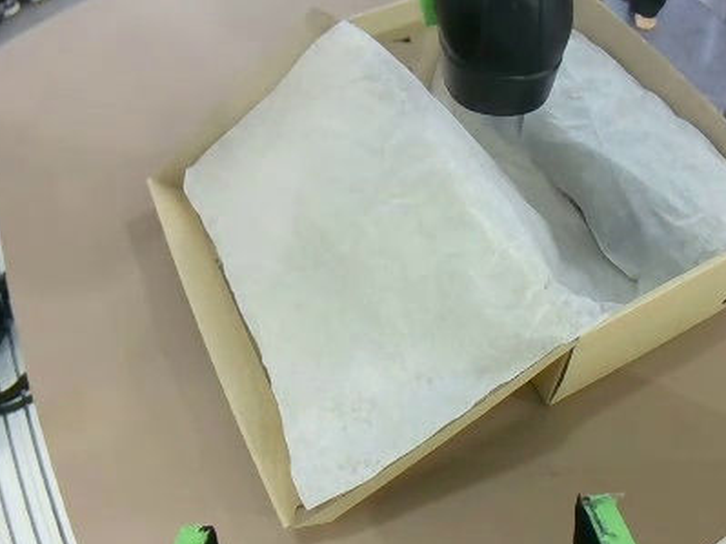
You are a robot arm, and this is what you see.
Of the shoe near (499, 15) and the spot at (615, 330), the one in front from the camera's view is the shoe near (499, 15).
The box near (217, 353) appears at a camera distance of 18 inches.
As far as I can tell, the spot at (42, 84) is 29 inches from the camera.
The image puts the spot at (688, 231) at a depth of 17 inches.
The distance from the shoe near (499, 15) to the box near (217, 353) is 12 inches.
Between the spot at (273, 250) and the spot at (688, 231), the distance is 12 inches.
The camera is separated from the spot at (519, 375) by 14 inches.
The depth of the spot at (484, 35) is 11 inches.
